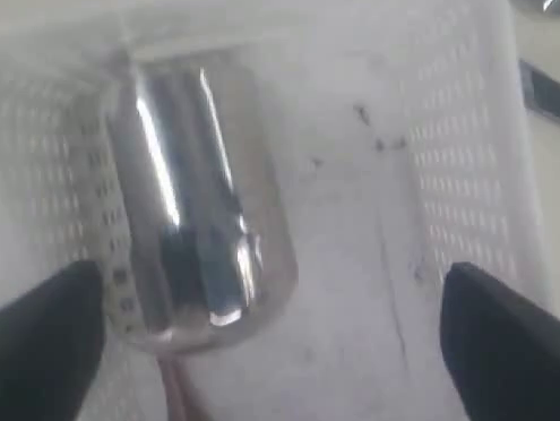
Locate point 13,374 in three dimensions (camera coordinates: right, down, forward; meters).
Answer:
(-0.037, 0.022, 0.080)

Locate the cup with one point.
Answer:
(197, 212)

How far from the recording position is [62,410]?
97 mm

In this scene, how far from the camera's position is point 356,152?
23.5 centimetres

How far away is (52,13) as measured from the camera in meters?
0.229

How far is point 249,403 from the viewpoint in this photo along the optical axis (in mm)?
246

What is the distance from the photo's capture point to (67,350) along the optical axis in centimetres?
9.7

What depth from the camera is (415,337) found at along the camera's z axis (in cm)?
24.2

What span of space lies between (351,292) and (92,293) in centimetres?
15.0

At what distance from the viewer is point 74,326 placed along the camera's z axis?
9.9cm

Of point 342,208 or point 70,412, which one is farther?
point 342,208

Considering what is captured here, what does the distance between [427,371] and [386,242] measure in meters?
0.056

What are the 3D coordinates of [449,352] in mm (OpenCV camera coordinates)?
(34, 28, 115)

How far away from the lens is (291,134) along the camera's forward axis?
0.770 ft

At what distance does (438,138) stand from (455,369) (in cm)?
13.1

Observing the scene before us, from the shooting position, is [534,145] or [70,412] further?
[534,145]

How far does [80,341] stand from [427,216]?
0.164 metres
